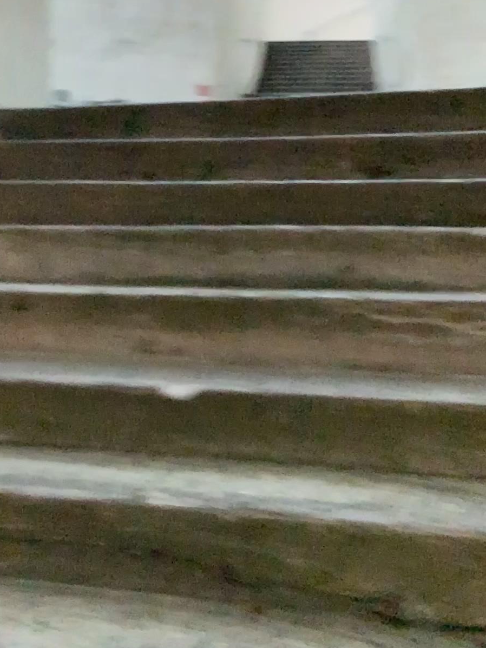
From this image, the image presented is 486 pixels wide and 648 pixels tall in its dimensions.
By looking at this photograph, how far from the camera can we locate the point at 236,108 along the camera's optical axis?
304cm

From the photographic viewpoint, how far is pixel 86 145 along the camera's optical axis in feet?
10.0

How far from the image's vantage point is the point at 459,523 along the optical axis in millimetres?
1342

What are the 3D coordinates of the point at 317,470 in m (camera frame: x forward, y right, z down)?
(1.59, 0.14, 0.27)

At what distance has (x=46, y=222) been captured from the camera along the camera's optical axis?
2624 mm

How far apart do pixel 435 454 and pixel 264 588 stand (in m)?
0.43

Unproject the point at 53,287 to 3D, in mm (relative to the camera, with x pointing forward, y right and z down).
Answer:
(2089, -454, -87)

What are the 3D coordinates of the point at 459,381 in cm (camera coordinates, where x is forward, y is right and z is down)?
(172, 43, 11)

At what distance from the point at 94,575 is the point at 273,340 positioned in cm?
72

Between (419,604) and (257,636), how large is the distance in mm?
251

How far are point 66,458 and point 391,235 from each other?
3.65ft

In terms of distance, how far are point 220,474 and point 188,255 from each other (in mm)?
867

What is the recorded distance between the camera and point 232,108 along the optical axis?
3.04m

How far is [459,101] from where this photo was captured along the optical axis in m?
2.78

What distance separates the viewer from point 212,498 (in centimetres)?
144

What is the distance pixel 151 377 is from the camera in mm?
1763

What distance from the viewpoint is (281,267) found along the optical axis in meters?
2.19
